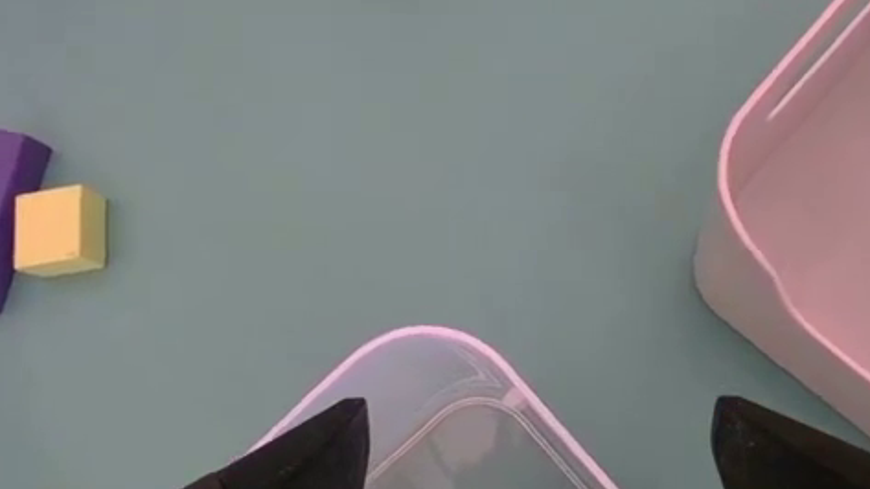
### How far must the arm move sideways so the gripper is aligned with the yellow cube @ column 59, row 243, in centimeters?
17.7cm left

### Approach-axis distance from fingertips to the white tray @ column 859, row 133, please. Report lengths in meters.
approx. 0.118m

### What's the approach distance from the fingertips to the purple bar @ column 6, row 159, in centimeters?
approx. 15.6cm

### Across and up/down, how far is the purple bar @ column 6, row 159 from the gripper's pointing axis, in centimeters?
20.7cm left / 3.2cm up

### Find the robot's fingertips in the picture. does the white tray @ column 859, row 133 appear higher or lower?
higher

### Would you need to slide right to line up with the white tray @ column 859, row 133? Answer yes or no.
yes

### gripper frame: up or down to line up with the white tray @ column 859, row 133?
up

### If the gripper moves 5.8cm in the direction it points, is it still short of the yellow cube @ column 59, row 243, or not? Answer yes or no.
yes

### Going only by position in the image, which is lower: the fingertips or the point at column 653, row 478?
the point at column 653, row 478

